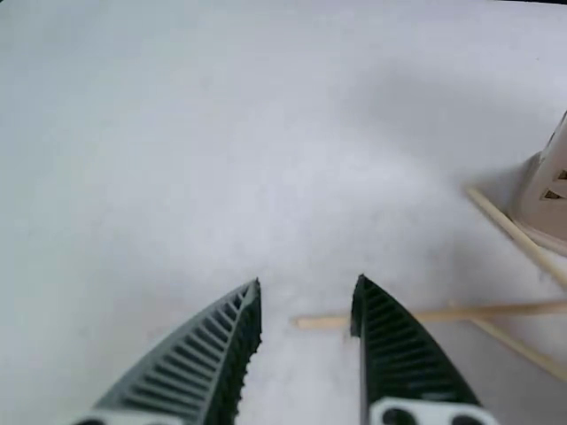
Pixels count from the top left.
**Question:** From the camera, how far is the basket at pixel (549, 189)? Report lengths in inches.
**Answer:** Around 7.7 inches

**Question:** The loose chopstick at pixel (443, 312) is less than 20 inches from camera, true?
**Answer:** Yep

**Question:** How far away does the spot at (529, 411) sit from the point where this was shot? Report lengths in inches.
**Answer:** Around 6.7 inches

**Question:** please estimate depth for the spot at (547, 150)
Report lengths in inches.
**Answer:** Around 7.5 inches

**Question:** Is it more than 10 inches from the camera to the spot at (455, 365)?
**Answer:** Nope

